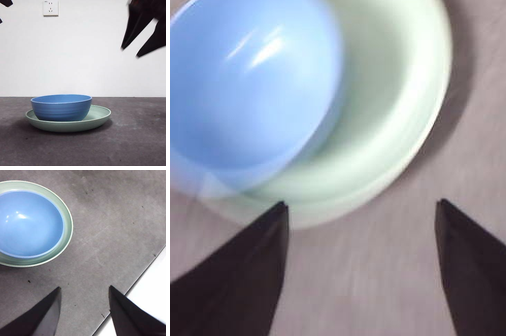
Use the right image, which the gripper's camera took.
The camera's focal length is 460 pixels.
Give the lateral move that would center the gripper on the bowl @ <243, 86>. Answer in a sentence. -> The arm's lateral step to align the jaws with the bowl @ <243, 86> is 84 mm to the left.
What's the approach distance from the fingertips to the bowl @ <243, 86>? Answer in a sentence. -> In the pointing direction, the distance still to close between the jaws and the bowl @ <243, 86> is 213 mm.
